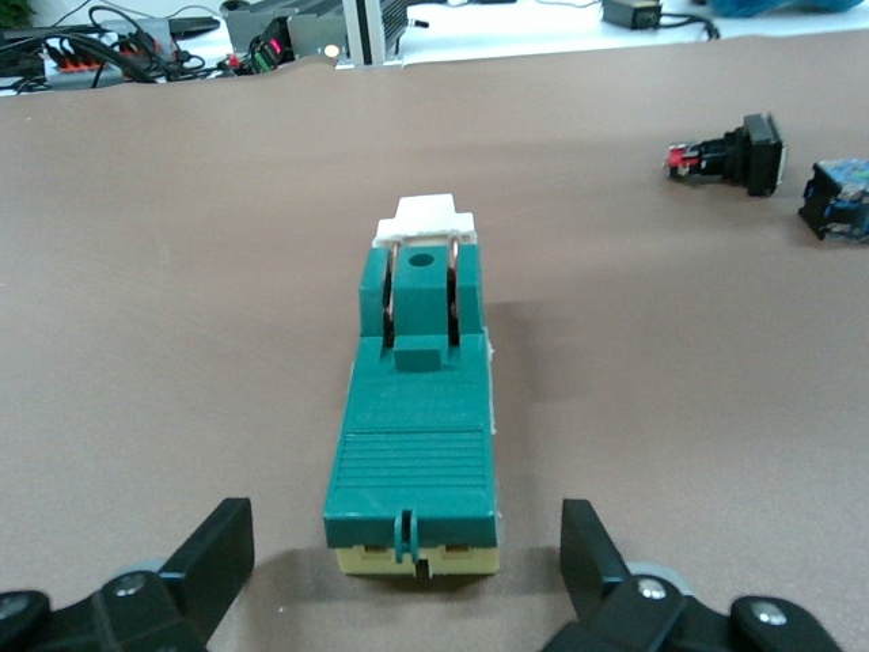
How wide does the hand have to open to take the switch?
Best guess: 44 millimeters.
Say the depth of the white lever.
Around 208 millimeters.
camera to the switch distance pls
Depth: 154 millimeters.
